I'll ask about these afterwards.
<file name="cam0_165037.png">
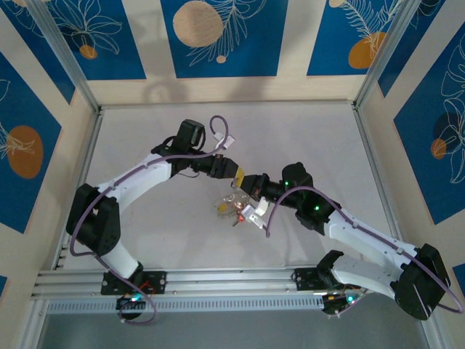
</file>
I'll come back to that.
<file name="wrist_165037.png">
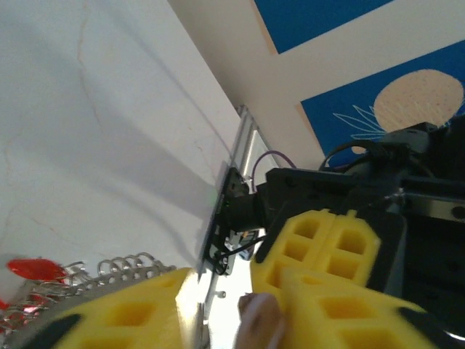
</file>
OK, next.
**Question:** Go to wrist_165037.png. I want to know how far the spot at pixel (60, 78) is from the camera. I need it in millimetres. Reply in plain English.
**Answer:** The spot at pixel (60, 78) sits 296 millimeters from the camera.

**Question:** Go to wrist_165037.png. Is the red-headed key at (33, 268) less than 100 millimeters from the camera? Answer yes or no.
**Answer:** No.

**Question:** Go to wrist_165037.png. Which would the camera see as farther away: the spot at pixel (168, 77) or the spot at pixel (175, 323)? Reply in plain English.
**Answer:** Checking the spot at pixel (168, 77) against the spot at pixel (175, 323), the farther from the camera turns out to be the spot at pixel (168, 77).

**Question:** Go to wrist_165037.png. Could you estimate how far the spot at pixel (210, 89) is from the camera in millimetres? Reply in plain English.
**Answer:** The distance from the camera to the spot at pixel (210, 89) comes out to 572 millimeters.

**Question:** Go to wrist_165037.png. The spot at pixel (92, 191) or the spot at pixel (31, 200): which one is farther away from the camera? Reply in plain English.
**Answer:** For the spot at pixel (92, 191) versus the spot at pixel (31, 200), the deeper object is the spot at pixel (92, 191).

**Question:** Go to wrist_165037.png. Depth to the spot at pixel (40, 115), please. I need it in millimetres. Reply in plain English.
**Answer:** From where the picture was taken, the spot at pixel (40, 115) is about 269 millimeters away.

